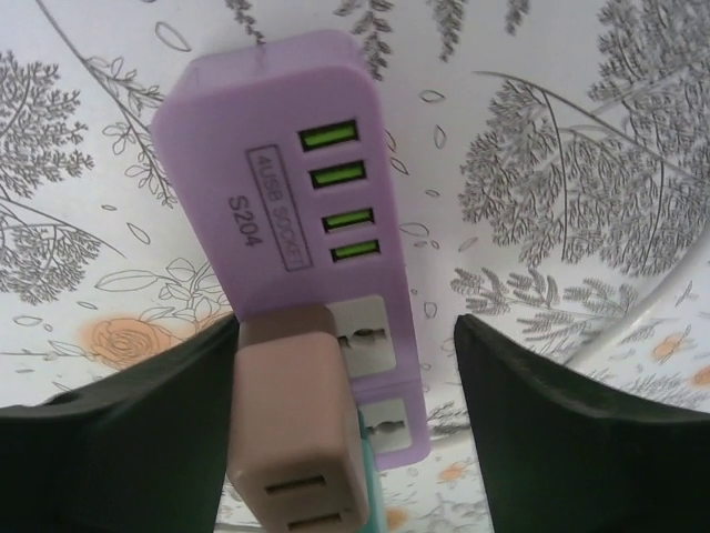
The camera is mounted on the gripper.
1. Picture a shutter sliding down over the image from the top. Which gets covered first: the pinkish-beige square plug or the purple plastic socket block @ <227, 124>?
the purple plastic socket block
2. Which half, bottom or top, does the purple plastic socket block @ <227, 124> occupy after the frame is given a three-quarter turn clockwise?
bottom
